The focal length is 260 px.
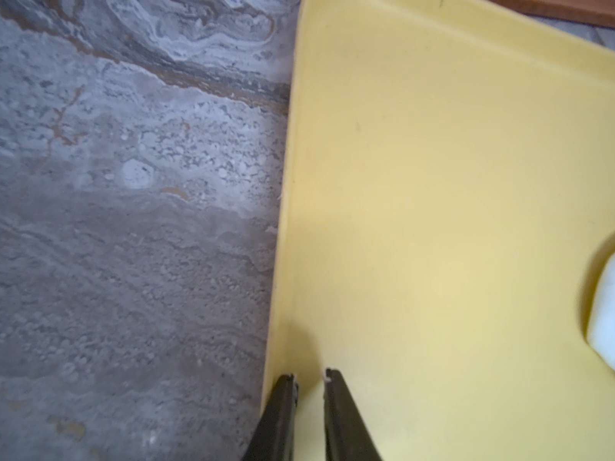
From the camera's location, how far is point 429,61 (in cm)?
12.3

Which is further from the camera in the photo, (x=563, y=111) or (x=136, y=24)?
(x=563, y=111)

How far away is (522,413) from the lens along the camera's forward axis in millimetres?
113

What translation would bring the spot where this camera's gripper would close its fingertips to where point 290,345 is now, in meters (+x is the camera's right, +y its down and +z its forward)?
(-0.007, -0.011, 0.003)

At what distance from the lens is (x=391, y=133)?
0.115m

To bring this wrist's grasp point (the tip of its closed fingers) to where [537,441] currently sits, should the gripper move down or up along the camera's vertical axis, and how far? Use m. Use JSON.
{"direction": "down", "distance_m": 0.037}

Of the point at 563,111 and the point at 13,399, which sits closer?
the point at 13,399

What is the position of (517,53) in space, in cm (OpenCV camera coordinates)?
(10.9, -8.6, 13.4)

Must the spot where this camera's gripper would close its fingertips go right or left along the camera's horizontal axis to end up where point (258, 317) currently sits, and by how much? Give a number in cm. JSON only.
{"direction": "left", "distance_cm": 2.0}

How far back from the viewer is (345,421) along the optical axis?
0.222ft

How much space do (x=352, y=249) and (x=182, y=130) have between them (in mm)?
80

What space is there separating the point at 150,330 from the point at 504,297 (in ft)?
0.492

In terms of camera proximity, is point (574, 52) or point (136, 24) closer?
point (136, 24)

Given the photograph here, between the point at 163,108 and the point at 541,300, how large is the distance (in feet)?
0.608

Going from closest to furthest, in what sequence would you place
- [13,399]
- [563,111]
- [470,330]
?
[13,399]
[470,330]
[563,111]

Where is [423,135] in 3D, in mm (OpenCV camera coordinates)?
(53, -40, 118)

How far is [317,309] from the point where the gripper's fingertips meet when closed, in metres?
0.024

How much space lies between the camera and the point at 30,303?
8.5cm

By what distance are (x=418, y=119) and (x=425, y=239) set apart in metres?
0.052

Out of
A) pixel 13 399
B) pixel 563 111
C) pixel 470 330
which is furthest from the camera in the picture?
pixel 563 111

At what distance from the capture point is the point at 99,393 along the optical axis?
0.087 m

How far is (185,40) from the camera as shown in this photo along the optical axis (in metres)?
0.102

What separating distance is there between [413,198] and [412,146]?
0.074 ft

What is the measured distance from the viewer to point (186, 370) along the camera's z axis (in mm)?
94

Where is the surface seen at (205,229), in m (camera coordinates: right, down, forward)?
(-0.039, 0.000, 0.100)

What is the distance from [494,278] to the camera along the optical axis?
11.8 centimetres

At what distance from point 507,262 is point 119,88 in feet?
0.580
